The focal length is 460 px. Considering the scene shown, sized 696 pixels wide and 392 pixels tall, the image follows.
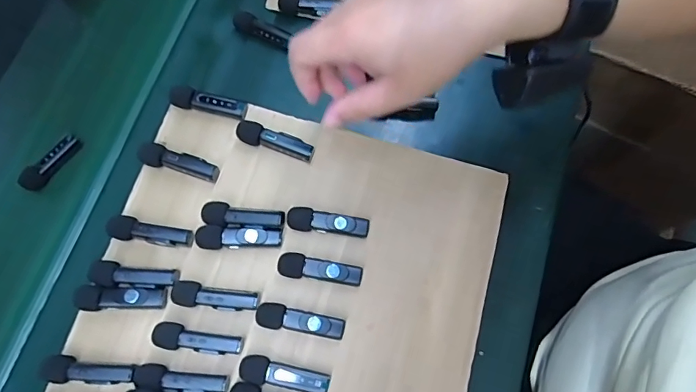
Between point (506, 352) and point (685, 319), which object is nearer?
point (685, 319)

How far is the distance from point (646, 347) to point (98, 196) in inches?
20.13

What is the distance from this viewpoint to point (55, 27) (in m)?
0.504

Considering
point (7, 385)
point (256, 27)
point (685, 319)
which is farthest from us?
point (256, 27)

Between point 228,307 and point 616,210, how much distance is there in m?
0.756

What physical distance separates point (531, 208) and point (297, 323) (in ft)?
0.769

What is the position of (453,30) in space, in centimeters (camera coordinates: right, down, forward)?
(6.1, -9.6, 26.9)

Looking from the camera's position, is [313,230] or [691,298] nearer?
[691,298]

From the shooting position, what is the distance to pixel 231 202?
1.241 feet

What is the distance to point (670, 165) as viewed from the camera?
697 millimetres

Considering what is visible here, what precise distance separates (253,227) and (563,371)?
315 millimetres

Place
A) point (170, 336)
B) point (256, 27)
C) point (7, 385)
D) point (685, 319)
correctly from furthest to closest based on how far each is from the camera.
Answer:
1. point (256, 27)
2. point (7, 385)
3. point (170, 336)
4. point (685, 319)

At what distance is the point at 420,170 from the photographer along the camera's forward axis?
391 mm

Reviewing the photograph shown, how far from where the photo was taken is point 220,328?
34.6 centimetres

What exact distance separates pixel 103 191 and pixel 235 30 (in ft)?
0.681

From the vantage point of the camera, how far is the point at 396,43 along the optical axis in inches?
10.66

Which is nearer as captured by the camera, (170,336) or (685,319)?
(685,319)

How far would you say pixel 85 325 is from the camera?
344mm

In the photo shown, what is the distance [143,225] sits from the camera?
35.7cm

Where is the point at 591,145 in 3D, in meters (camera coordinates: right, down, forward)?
(0.382, -0.079, 0.733)

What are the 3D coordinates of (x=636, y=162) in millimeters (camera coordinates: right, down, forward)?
(448, -52, 725)

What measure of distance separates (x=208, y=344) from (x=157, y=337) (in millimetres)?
38

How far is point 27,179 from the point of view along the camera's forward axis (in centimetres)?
42.6
